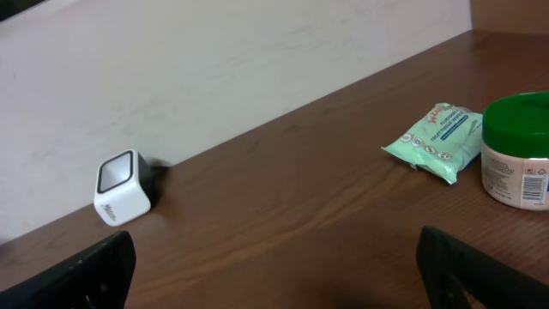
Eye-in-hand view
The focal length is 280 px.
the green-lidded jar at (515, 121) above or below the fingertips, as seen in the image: Above.
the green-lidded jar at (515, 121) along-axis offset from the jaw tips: 144 millimetres.
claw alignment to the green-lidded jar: Right: 197 millimetres, then up: 2 millimetres.
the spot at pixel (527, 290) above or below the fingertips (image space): Below.
